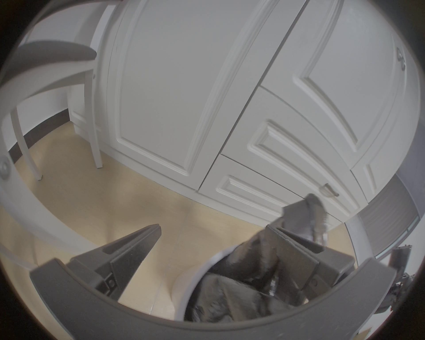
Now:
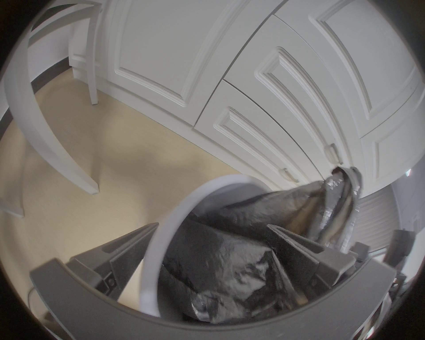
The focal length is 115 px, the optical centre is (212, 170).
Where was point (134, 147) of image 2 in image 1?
[144, 214]
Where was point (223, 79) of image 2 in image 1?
[220, 153]
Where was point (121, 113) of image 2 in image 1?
[127, 178]
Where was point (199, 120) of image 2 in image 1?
[202, 186]
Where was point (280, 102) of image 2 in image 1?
[273, 165]
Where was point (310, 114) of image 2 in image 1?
[301, 168]
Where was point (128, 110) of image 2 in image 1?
[133, 175]
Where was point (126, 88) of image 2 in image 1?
[130, 156]
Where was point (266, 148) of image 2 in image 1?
[266, 201]
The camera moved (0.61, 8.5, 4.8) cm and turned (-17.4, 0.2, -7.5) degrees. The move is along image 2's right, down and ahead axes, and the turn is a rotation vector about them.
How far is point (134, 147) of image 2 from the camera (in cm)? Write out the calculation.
In image 1: (144, 214)
Lens distortion: too large to triangulate
Estimated depth ≈ 32.4 cm
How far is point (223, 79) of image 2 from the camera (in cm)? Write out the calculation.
In image 1: (220, 153)
Lens distortion: too large to triangulate
Estimated depth ≈ 22.3 cm
